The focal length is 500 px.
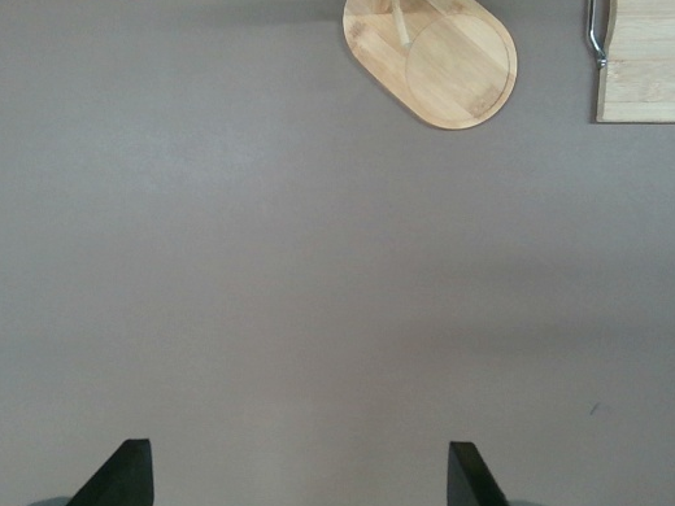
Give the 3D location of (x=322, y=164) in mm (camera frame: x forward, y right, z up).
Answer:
(620, -18, 108)

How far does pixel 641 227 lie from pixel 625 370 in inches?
7.15

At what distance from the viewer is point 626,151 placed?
60.8 cm

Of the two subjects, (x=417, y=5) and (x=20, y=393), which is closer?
(x=417, y=5)

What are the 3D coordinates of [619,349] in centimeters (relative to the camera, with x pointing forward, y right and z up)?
(63.3, 35.8, -12.3)

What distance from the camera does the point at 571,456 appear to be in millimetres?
649

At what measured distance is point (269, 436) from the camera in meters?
0.659

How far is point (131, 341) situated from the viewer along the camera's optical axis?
2.134 ft

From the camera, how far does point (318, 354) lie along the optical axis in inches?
25.40

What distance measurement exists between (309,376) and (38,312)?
367 mm

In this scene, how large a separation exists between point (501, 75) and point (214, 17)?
1.127 feet

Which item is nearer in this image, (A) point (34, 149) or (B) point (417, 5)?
(B) point (417, 5)

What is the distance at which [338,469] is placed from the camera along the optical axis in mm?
661

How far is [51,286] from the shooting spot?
64.6cm

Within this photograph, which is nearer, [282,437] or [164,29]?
[164,29]

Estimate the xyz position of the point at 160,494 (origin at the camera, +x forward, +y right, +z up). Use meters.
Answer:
(0.672, -0.245, -0.335)

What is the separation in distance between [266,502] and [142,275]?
350mm

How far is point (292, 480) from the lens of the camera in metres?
0.664

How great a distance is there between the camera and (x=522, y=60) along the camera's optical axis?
601mm

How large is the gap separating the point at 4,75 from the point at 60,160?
0.390 feet

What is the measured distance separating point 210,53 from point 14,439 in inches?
22.78
